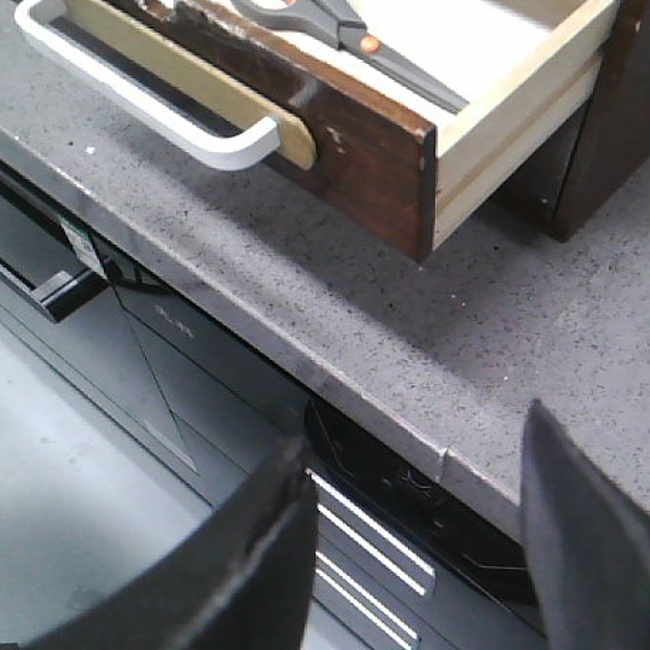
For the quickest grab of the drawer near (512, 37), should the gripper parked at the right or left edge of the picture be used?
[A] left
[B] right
[B]
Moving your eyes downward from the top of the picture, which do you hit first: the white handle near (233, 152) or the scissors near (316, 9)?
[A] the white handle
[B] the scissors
[B]
